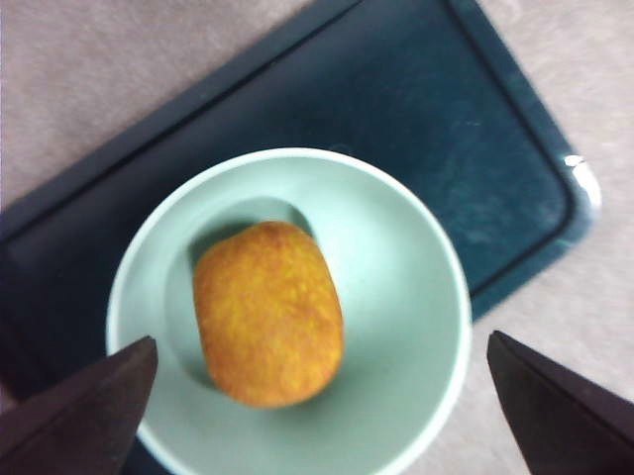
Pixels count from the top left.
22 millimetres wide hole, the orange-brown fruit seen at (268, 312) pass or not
No.
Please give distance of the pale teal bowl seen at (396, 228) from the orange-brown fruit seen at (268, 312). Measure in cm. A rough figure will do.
It's about 6 centimetres.
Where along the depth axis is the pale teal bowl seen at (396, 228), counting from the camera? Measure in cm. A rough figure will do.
That's 18 centimetres.
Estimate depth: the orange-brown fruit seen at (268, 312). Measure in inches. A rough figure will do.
Roughly 6 inches from the viewpoint.
